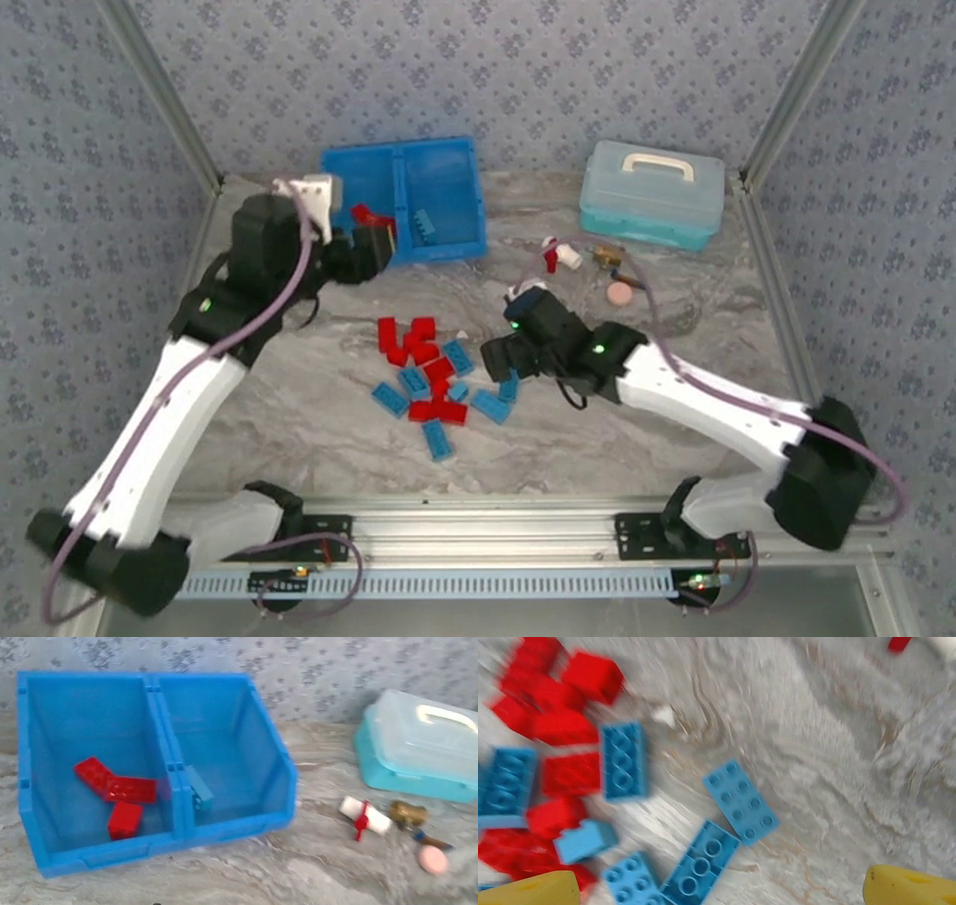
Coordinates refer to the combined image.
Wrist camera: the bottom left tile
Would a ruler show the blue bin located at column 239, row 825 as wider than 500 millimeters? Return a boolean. False
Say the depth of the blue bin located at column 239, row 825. 43.0 centimeters
